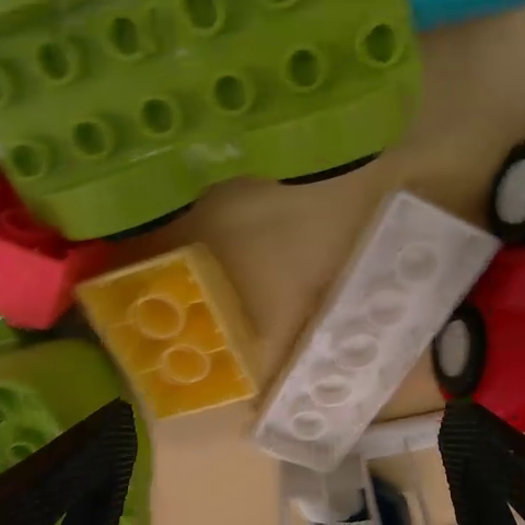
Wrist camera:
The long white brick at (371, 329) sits 4.3 centimeters from the gripper's fingertips.
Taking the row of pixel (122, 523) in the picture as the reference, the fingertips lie above it.
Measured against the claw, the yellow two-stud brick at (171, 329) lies left.
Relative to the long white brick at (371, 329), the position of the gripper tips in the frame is lower.
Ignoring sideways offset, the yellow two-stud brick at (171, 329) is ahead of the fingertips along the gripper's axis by 2.6 centimeters.
